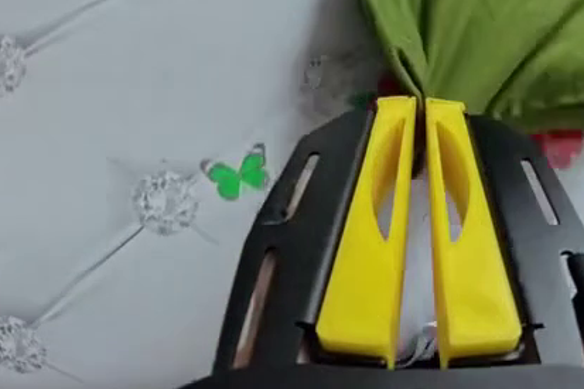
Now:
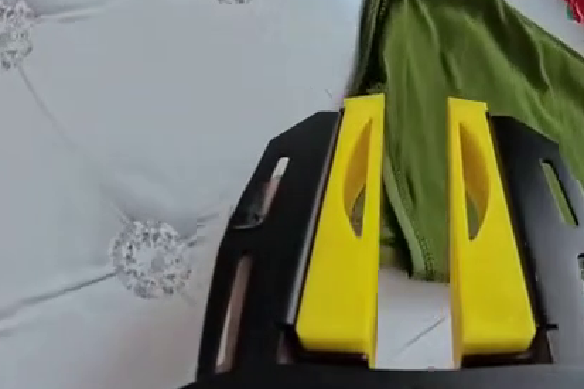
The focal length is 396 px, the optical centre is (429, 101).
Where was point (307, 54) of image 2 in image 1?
out of view
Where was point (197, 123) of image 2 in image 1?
out of view
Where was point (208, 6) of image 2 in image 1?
out of view
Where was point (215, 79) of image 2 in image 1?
out of view
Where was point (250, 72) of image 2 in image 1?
out of view
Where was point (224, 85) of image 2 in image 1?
out of view
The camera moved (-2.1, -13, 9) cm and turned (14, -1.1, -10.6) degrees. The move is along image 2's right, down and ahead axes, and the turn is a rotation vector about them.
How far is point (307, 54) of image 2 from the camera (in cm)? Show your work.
Match in image 1: out of view, so can't triangulate
Depth ≈ 23.2 cm
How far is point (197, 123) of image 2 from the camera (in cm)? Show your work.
Match in image 1: out of view, so can't triangulate
Depth ≈ 18.1 cm
